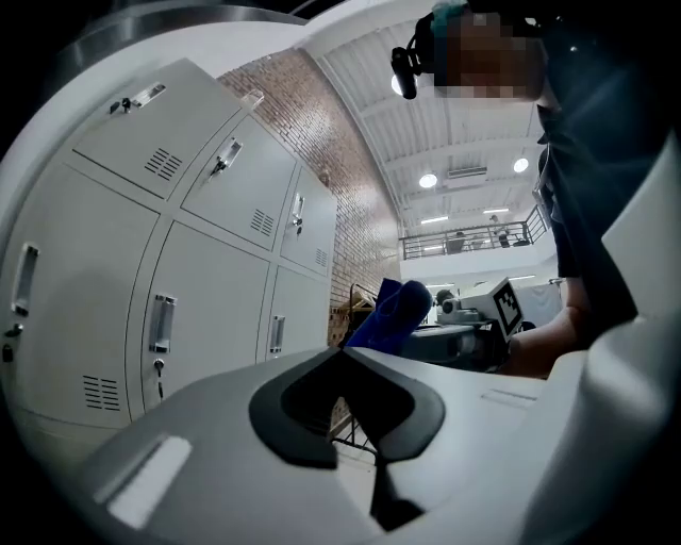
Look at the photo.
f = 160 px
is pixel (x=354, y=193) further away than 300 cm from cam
No
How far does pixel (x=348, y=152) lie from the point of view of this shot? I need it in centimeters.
~225.3 cm
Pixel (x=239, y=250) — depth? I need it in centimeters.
~36.0 cm
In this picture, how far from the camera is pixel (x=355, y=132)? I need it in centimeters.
~280.5 cm
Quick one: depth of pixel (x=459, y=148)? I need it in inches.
~122.3 in
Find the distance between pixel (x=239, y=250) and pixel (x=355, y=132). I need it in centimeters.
~384.6 cm
